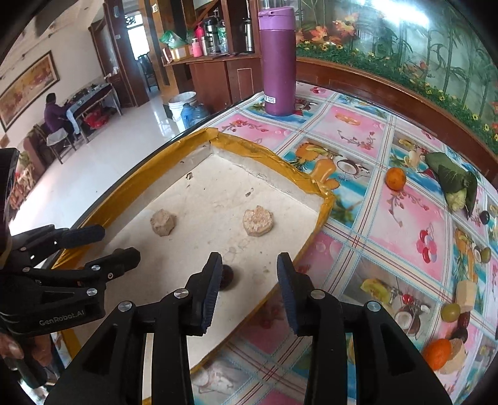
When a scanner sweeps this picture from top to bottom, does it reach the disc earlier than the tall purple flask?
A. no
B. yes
A. no
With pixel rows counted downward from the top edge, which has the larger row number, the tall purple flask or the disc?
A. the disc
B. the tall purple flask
A. the disc
